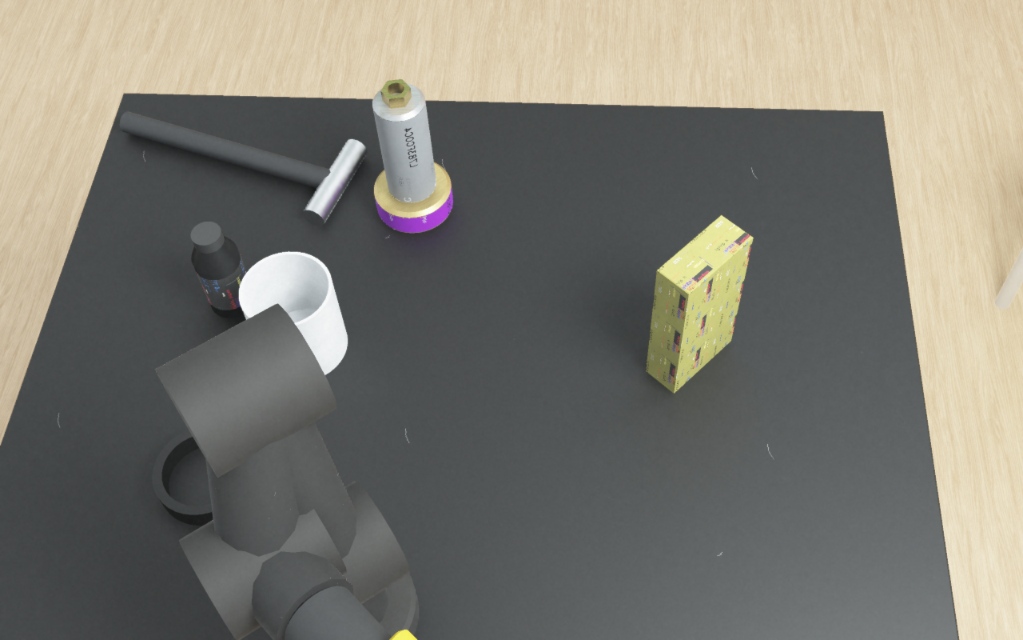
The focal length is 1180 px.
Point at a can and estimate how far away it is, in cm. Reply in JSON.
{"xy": [406, 147], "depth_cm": 119.9}
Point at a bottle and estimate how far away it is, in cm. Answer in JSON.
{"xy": [218, 269], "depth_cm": 117.6}
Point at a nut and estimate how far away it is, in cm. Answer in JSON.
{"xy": [394, 89], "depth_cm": 117.8}
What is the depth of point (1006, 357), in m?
2.16
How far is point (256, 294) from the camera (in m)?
1.18
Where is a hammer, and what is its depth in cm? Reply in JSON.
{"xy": [260, 161], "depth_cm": 133.5}
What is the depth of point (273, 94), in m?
2.61
